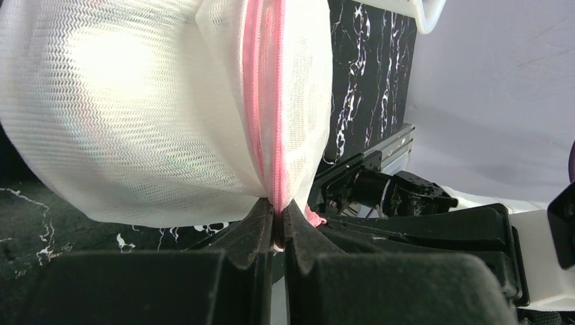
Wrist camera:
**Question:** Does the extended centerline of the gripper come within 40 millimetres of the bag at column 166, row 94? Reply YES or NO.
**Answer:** NO

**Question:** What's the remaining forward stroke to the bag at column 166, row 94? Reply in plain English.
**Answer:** In the pointing direction, the distance still to close between the jaws and the bag at column 166, row 94 is 2.6 centimetres.

